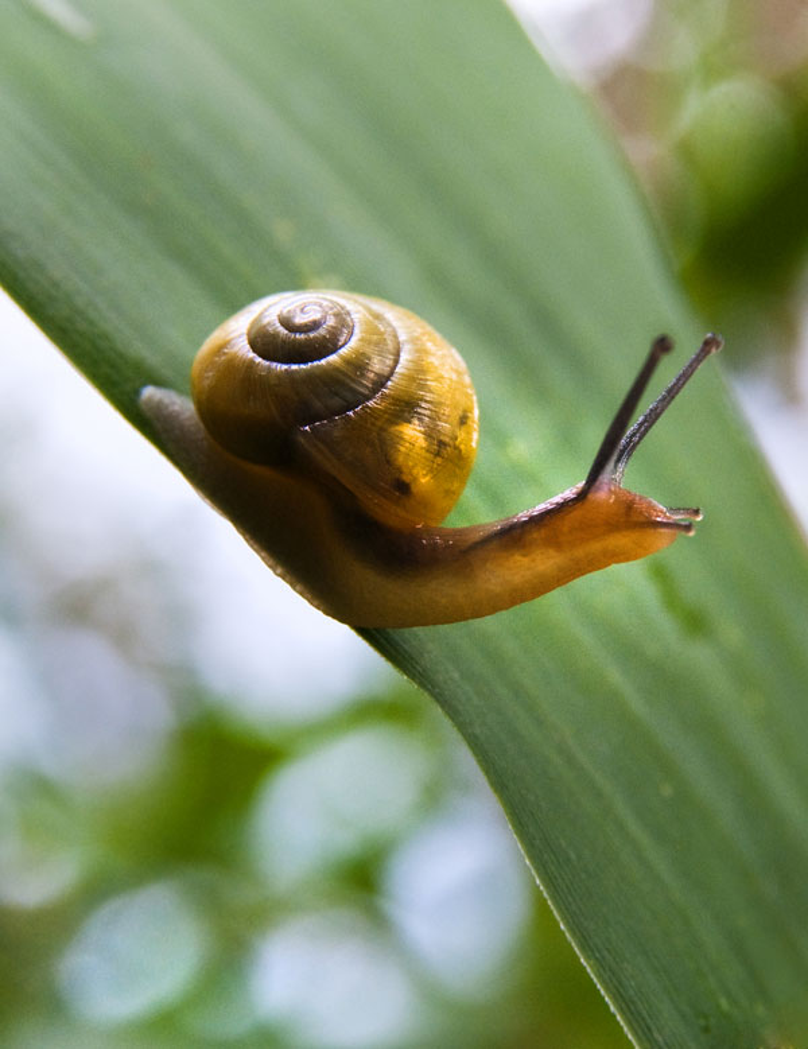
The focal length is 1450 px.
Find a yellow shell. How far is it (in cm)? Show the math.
Position in the image: (342, 399)
Endpoints: (205, 342), (472, 455)
Size in the image = sqrt((472 - 205)^2 + (455 - 342)^2) = 290 px
Real size: about 1.4 cm
Distance from the camera = focal length * real size / size in the image = 1450 * 1.4 / 290 = 7.0 cm
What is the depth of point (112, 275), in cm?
6.2
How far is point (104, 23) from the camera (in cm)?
6.9
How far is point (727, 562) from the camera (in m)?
0.074
